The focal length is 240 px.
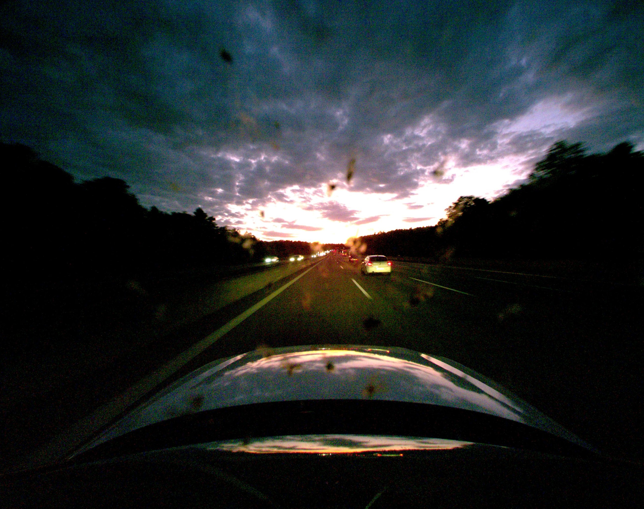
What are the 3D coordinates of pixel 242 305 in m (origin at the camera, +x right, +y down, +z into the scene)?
(-2.53, 1.57, 7.27)

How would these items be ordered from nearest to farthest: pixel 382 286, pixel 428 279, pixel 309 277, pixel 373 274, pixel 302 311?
1. pixel 302 311
2. pixel 382 286
3. pixel 428 279
4. pixel 309 277
5. pixel 373 274

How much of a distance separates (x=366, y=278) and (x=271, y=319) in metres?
9.37

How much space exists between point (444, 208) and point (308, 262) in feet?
153

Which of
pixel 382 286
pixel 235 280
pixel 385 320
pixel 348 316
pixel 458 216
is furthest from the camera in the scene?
pixel 458 216

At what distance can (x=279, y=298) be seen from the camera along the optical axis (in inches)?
330

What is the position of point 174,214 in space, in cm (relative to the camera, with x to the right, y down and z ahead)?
(-4753, -1200, 7551)

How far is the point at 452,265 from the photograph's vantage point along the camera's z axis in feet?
83.2

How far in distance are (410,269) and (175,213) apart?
78.1 m

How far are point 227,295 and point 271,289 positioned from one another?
2897 millimetres

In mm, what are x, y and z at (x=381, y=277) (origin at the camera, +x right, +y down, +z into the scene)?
(3412, 1519, 15007)

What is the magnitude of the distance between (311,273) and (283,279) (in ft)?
13.3

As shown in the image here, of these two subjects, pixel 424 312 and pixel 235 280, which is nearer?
pixel 424 312

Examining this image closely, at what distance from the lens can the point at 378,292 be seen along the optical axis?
9.27 metres

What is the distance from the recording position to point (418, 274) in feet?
54.1

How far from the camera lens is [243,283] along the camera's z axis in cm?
943

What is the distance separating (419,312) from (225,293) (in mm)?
5806

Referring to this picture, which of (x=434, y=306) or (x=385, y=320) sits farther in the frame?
(x=434, y=306)

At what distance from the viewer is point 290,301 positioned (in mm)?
7693

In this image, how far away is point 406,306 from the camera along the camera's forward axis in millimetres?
6716

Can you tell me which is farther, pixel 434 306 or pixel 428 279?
pixel 428 279

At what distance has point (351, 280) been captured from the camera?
1336 cm

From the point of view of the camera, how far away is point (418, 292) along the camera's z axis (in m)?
9.00
